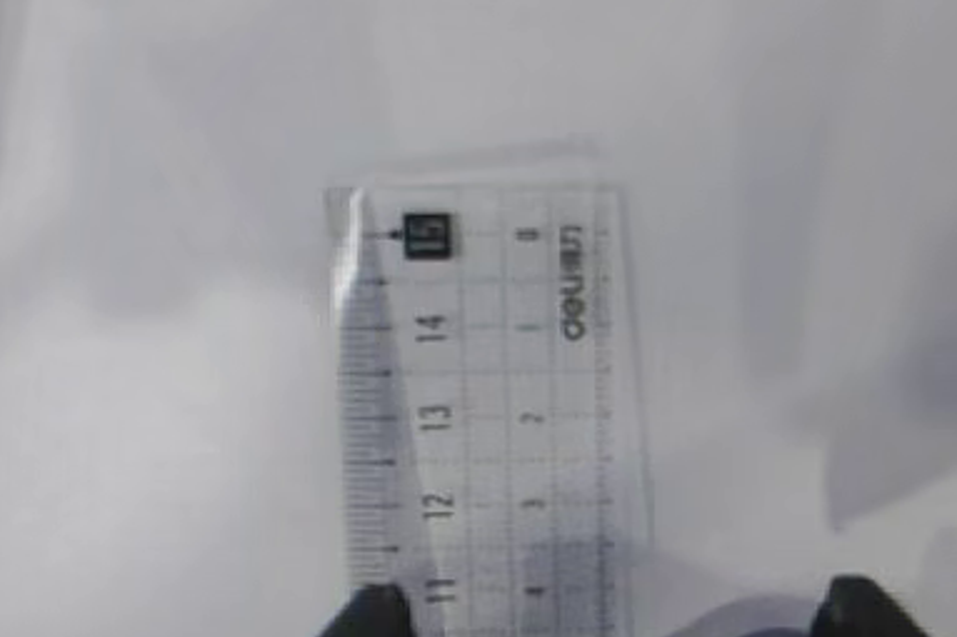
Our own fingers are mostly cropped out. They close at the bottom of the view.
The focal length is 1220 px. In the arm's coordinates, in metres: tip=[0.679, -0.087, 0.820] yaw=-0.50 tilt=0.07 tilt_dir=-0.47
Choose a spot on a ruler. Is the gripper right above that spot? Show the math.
Ruler: pixel (483, 483)
Where the gripper would land: (590, 490)
Gap right in the picture ≈ -0.013 m
Gap up in the picture ≈ 0.001 m
Picture right, in the arm's axes = (cos(yaw), sin(yaw)) = (cos(-0.50), sin(-0.50)) = (0.878, -0.479)
Picture up, in the arm's axes = (-sin(yaw), cos(yaw)) = (0.479, 0.878)
Move = gap right × picture right + gap up × picture up = -0.013 × (0.878, -0.479) + 0.001 × (0.479, 0.878) = (-0.011, 0.007) m
New position = tip + move = (0.679, -0.087) + (-0.011, 0.007) = (0.668, -0.080) m
Distance to move = √((-0.011)² + 0.007²) = 0.013 m
Lined up (within 0.02 m)? 0.013 < 0.02, so yes
